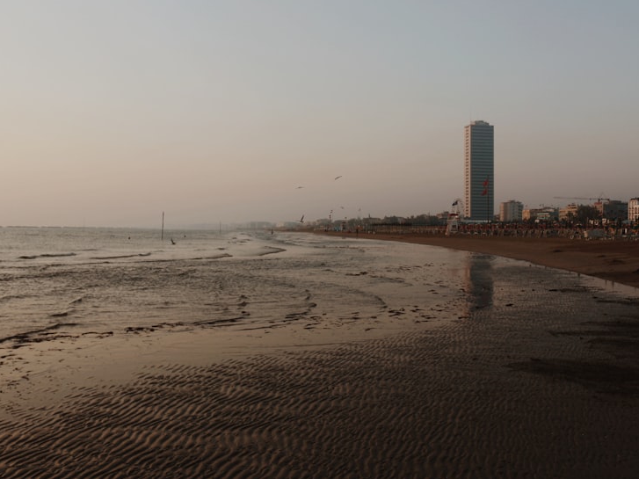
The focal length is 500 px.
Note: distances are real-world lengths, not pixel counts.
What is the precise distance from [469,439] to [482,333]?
7.51m

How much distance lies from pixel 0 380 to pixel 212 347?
170 inches

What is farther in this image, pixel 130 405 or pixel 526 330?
pixel 526 330

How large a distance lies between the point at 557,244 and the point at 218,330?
6753 centimetres

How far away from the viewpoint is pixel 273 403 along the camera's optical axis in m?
8.20

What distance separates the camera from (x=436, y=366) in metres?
10.4

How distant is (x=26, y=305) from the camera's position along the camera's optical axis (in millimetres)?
19175

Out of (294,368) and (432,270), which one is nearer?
(294,368)

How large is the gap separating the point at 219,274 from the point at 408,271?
13.1 meters

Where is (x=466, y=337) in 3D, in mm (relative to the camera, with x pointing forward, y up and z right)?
(13357, -2579, 3879)

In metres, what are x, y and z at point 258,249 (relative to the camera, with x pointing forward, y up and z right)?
(77.26, -1.50, -9.27)

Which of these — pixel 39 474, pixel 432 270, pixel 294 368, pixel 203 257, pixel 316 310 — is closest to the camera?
pixel 39 474

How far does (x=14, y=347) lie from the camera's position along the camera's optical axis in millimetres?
12358

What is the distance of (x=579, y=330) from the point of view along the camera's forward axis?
14.0 meters

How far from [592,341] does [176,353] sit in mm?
10174

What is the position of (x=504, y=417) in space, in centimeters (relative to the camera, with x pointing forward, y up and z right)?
(753, -263, 275)

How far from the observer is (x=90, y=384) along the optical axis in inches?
370

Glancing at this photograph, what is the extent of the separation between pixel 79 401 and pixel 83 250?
66.2 meters

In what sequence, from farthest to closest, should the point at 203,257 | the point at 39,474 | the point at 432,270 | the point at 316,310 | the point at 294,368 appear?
the point at 203,257 > the point at 432,270 > the point at 316,310 > the point at 294,368 > the point at 39,474

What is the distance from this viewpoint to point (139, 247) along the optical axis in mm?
78241

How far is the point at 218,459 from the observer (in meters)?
6.15

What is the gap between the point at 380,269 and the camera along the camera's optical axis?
122ft
